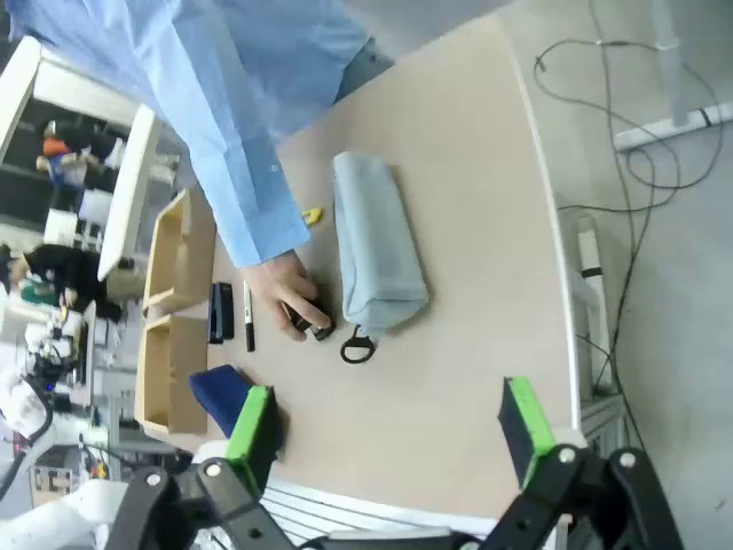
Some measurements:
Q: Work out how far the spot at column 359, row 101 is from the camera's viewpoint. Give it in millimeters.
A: ~604 millimeters
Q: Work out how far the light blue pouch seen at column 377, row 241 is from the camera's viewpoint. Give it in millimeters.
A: ~426 millimeters
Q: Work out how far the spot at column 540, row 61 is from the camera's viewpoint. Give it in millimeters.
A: ~1228 millimeters
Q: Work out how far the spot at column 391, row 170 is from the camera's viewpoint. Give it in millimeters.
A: ~529 millimeters
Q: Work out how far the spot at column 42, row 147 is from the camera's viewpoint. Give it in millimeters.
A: ~4215 millimeters
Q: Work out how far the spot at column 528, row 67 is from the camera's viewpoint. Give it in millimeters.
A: ~1253 millimeters
